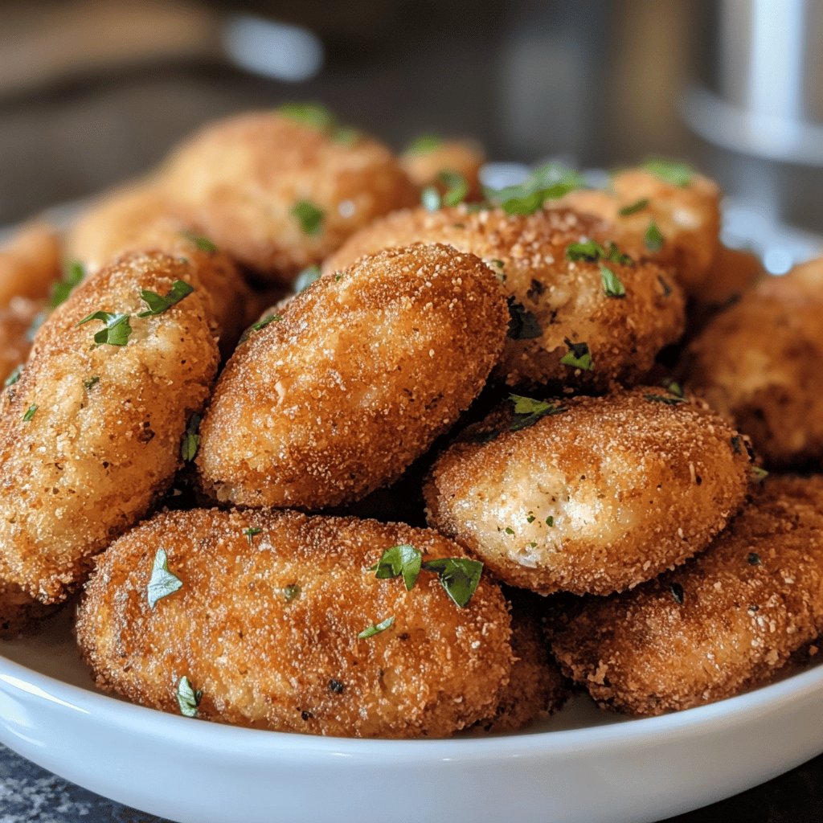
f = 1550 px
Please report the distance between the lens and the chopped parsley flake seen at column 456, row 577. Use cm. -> 26.6 cm
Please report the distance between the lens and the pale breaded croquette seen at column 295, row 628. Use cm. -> 26.1 cm
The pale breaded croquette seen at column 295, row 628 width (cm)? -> 3.7 cm
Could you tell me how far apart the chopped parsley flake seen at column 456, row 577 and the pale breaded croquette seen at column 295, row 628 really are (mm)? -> 29 mm
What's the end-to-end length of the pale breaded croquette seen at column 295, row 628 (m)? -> 0.073 m
